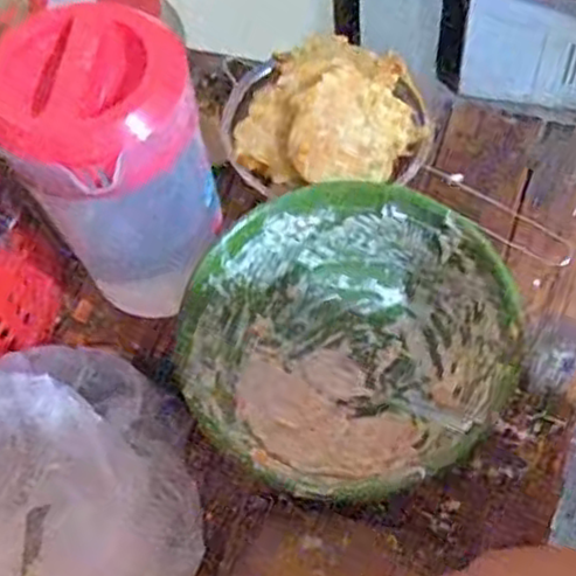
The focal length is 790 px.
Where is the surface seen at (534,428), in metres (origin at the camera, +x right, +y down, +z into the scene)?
(0.190, 0.108, 0.593)

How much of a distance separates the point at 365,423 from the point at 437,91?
129.0cm

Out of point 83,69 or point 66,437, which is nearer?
point 66,437

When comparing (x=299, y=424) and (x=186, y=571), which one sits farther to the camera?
(x=299, y=424)

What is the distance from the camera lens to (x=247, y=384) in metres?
0.615

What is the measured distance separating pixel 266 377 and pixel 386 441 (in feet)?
0.345

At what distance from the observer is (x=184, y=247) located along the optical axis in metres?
0.609

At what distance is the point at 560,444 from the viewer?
58.6 centimetres

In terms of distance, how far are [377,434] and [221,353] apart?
136mm

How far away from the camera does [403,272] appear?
64.8 centimetres

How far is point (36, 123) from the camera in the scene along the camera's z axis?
0.501m

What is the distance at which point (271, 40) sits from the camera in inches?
65.27

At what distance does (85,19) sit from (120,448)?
26.8cm

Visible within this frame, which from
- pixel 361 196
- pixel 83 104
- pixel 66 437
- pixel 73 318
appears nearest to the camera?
pixel 66 437

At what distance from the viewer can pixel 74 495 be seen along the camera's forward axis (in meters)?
0.460

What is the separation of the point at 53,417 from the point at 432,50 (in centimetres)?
140.6

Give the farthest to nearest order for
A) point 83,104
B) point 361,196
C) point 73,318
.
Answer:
point 73,318, point 361,196, point 83,104

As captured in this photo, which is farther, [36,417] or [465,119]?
[465,119]

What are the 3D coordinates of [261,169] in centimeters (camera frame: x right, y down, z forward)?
(-2.1, -9.5, 66.0)

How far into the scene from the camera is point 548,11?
1.538 metres

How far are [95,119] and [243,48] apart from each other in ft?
4.028

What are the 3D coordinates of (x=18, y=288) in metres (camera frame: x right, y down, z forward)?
(-0.217, 0.001, 0.662)

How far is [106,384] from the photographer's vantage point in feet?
1.787
